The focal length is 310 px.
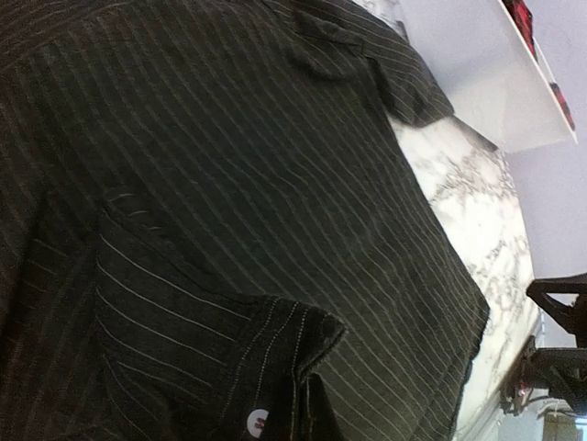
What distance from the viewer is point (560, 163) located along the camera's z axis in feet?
1.594

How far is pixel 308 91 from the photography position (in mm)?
260

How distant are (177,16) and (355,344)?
0.296m

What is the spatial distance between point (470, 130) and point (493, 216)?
15.2 cm

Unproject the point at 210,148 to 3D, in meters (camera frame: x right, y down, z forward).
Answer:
(-0.060, -0.053, 0.200)

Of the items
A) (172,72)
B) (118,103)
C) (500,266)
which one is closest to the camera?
(118,103)

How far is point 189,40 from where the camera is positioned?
0.644 ft

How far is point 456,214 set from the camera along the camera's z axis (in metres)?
0.372

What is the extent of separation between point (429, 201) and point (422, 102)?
115 mm

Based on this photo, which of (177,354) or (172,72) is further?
(172,72)

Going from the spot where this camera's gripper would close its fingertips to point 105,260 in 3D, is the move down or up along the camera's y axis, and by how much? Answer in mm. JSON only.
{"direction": "up", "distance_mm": 35}

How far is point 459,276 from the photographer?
343mm

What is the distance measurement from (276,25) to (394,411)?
0.368 meters

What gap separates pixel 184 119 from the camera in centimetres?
19.3

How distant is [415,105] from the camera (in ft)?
1.041

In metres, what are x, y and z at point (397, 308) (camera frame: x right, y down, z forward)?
(0.090, 0.075, 0.268)

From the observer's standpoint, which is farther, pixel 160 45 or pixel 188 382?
pixel 160 45

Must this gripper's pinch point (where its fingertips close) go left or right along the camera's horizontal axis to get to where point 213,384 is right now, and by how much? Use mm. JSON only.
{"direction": "left", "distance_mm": 47}

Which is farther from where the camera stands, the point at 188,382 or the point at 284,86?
the point at 284,86

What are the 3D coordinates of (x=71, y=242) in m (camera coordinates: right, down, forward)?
(-0.127, 0.009, 0.140)

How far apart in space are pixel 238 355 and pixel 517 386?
54.2 centimetres

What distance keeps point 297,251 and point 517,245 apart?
0.513 metres

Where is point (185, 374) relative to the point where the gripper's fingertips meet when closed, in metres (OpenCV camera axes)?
(-0.061, 0.025, 0.051)

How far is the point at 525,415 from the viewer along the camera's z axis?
0.464 metres

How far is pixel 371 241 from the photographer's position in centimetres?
26.4

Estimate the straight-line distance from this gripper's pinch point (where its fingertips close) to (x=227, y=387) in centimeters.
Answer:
7.0

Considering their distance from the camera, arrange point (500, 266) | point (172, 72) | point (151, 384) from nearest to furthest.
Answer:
point (151, 384) < point (172, 72) < point (500, 266)
